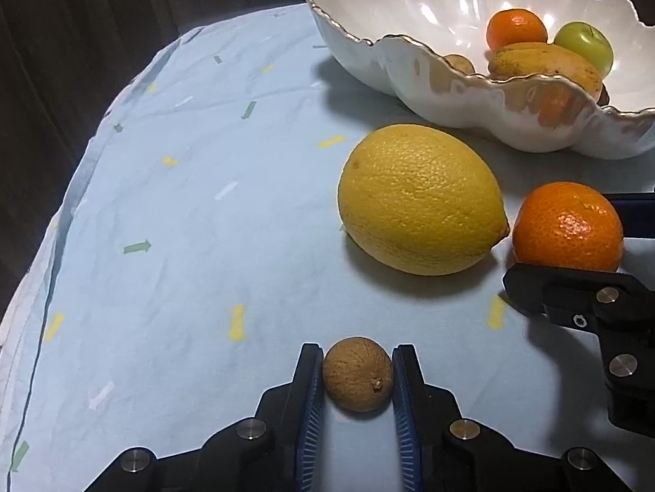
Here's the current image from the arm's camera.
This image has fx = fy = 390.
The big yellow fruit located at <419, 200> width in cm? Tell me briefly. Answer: Around 5.7 cm across.
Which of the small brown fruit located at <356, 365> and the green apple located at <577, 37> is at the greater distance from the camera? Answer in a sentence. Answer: The green apple is farther.
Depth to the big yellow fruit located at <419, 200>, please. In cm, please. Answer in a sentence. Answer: Its depth is about 11.8 cm.
